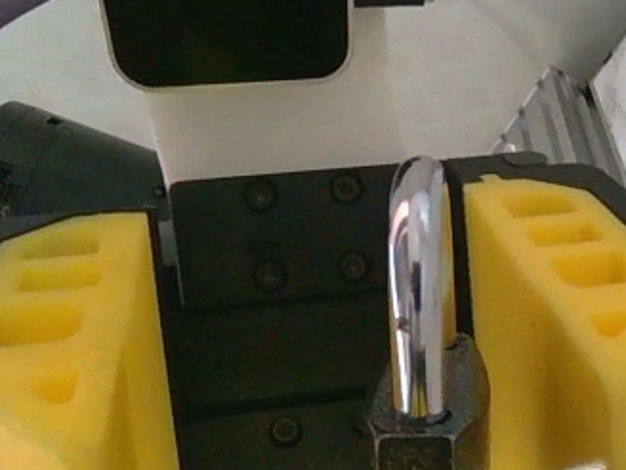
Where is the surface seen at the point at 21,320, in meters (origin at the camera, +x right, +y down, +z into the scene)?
(-0.035, 0.011, 0.096)

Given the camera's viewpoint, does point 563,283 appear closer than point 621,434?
No

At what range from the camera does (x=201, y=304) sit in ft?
0.46

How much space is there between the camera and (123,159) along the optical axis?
23.2 centimetres

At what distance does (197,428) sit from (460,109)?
550 mm

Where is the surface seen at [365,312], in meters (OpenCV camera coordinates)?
(0.010, 0.015, 0.143)

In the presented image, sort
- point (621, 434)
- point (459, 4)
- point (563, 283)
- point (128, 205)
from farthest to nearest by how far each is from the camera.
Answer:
point (459, 4)
point (128, 205)
point (563, 283)
point (621, 434)

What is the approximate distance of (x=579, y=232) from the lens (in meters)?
0.11

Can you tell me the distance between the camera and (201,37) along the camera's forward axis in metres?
0.14

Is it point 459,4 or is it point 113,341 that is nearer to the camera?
point 113,341

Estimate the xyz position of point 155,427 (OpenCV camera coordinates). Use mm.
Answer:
(-21, 26, 103)

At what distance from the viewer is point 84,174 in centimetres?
22.2

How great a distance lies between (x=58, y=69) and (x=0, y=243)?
60.1 centimetres

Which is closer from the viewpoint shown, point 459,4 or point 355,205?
point 355,205

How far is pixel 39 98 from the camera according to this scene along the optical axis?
0.70 m

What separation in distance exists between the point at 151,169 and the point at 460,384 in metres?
0.18

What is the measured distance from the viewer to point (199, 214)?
0.14 m

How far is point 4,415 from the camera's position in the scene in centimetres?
7.4

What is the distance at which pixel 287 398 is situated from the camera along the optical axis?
5.58 inches

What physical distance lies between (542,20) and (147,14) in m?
0.52

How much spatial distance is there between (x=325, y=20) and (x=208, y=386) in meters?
0.07

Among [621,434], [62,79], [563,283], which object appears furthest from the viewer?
[62,79]
